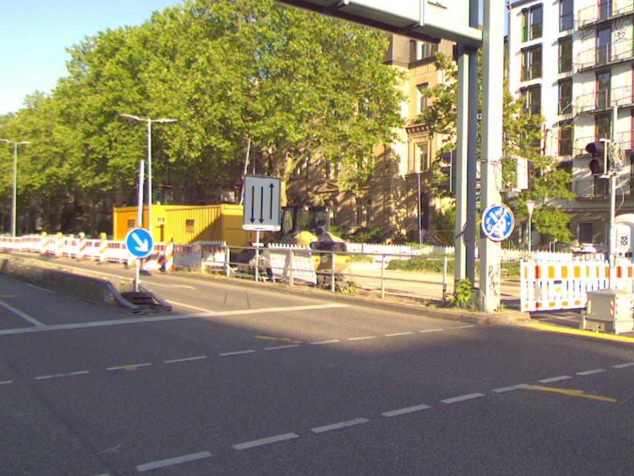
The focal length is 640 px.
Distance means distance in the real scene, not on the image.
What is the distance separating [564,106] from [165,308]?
33369 mm

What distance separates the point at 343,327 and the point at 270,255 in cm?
846

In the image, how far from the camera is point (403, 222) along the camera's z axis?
160 feet

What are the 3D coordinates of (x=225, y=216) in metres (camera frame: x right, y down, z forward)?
(-3.37, -0.78, 24.75)

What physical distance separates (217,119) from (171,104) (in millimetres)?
4019

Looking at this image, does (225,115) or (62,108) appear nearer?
(225,115)

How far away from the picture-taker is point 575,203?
135ft

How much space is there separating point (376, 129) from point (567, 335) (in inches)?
1245

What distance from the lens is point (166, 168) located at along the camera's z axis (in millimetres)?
60100

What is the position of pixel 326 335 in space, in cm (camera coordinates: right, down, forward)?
(16, 139, 952)

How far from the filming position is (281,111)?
3979cm

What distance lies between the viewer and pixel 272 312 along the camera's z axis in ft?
40.6

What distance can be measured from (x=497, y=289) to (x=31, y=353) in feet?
43.0

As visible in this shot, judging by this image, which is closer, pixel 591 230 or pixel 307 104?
pixel 307 104

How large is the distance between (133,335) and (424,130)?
39677 mm

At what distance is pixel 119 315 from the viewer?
12.2m

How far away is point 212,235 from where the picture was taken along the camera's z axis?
25.3 metres

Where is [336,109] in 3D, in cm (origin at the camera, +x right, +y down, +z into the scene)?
(142, -878, 4584)

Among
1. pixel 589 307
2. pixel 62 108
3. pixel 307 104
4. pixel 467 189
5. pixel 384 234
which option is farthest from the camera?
pixel 62 108

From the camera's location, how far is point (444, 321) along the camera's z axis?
10.9 meters

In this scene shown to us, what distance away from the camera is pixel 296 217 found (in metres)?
20.8

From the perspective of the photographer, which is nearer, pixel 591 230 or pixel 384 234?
pixel 591 230

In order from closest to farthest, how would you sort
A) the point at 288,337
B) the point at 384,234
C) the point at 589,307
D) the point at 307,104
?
1. the point at 288,337
2. the point at 589,307
3. the point at 307,104
4. the point at 384,234
